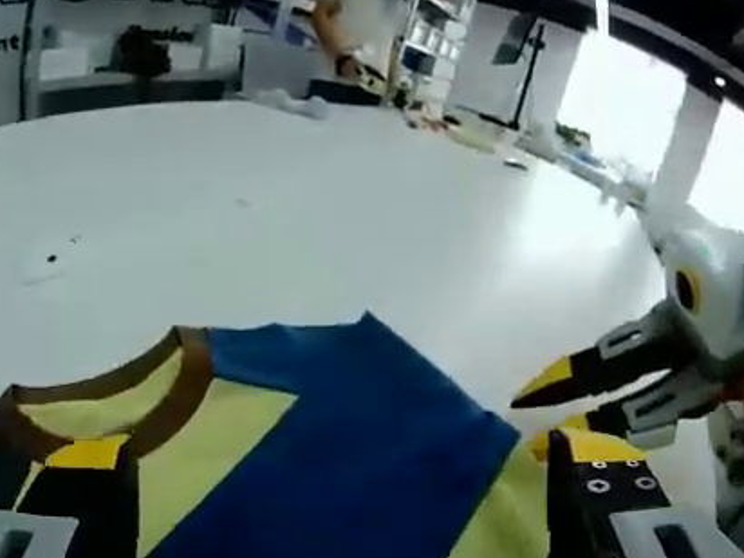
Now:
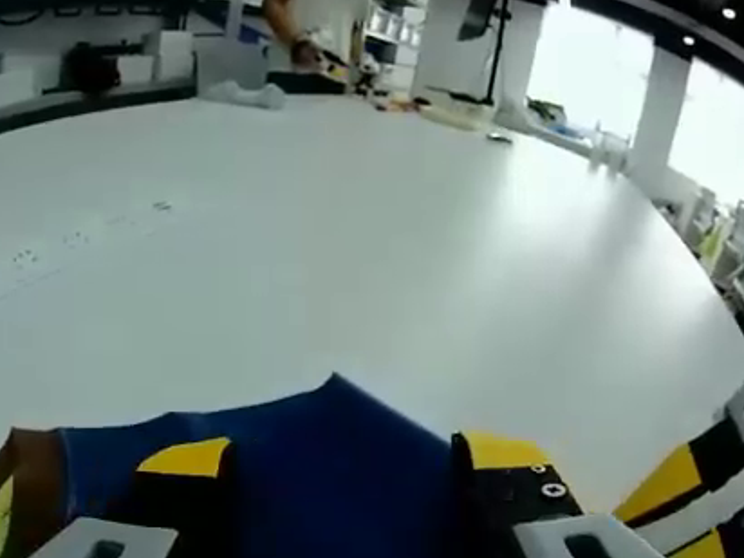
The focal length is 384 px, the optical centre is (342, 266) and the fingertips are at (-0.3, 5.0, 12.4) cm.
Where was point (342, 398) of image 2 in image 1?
[377, 338]
